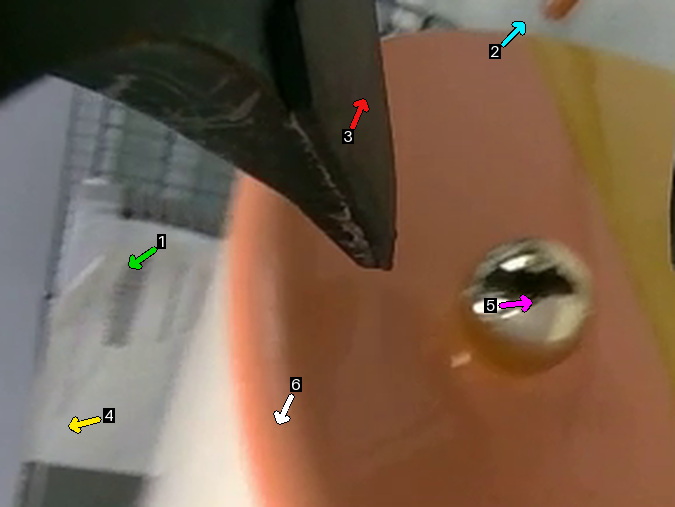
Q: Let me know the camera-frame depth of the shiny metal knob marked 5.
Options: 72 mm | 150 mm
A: 150 mm
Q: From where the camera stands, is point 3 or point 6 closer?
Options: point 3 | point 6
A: point 3
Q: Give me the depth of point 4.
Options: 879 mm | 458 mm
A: 458 mm
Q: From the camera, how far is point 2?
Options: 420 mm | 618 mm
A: 618 mm
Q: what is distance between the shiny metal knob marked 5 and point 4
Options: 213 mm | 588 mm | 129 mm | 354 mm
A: 354 mm
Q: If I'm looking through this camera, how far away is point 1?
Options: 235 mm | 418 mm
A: 418 mm
